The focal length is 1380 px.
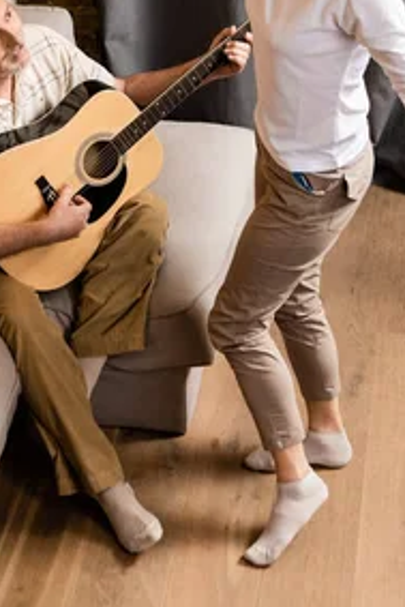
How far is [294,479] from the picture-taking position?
258cm

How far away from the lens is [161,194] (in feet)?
9.37

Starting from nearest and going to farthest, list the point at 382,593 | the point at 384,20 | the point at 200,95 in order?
1. the point at 384,20
2. the point at 382,593
3. the point at 200,95

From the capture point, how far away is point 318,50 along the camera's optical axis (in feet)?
7.09

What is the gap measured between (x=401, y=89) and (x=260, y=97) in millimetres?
280

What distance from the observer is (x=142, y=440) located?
9.41 feet

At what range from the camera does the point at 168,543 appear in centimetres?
263

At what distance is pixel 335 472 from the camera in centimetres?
278

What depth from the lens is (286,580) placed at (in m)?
2.55

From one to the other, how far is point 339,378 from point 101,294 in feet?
2.05

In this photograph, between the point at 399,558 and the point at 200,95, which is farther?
the point at 200,95

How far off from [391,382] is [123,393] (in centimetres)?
60

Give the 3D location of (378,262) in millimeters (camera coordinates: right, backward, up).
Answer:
(430, -3392, 100)

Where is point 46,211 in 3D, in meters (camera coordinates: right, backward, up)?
(-0.29, -2.53, 0.17)

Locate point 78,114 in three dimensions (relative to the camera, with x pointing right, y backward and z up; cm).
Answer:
(-23, -255, 35)

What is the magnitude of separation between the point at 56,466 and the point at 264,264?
56cm

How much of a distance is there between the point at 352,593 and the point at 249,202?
0.89 m

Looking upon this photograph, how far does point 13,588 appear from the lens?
8.34 feet

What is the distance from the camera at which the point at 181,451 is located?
9.32 ft

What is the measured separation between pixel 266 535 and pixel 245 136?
0.95 metres

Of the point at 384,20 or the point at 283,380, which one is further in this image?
the point at 283,380

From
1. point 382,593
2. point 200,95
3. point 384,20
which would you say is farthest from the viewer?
point 200,95

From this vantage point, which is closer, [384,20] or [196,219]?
[384,20]
